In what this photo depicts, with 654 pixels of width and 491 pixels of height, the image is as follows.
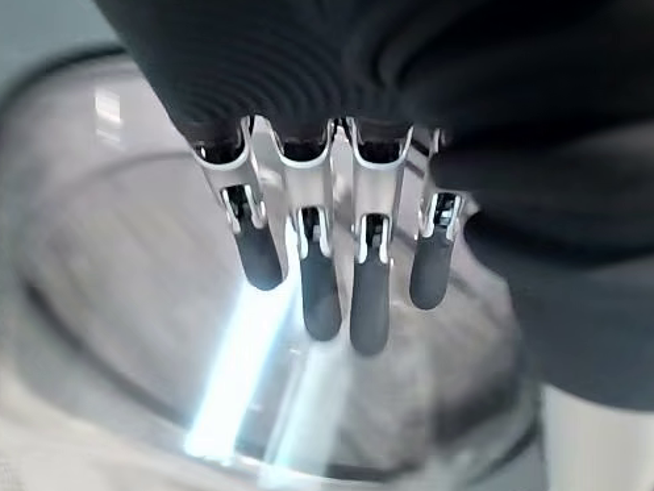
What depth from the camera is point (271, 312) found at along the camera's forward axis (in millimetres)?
192

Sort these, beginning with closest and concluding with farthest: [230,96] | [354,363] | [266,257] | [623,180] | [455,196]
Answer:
[623,180]
[230,96]
[455,196]
[266,257]
[354,363]

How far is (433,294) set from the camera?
12.9 cm

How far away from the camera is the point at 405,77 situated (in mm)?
63

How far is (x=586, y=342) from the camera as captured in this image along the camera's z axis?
0.062 meters

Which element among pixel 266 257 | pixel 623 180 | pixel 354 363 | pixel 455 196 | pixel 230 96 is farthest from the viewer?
pixel 354 363

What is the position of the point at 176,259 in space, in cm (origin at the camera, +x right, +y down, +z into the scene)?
(-6.8, 0.7, 19.1)

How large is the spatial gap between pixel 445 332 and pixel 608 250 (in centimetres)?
14.3

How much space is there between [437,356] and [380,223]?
4.01 inches

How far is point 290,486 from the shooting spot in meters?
0.195

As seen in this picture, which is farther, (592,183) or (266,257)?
(266,257)

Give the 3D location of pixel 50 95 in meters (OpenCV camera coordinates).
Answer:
(-0.112, -0.060, 0.182)

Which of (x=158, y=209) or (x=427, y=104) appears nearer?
(x=427, y=104)

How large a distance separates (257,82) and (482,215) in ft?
0.152

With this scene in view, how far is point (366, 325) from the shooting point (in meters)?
0.137

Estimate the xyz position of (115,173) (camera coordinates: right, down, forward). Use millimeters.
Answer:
(-90, -30, 186)

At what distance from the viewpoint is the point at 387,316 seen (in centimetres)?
13.9

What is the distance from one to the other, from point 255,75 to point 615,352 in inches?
2.94

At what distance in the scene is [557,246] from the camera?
0.201 feet

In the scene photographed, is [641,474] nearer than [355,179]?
Yes

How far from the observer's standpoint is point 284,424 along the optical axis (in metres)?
0.187

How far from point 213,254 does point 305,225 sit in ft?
0.236
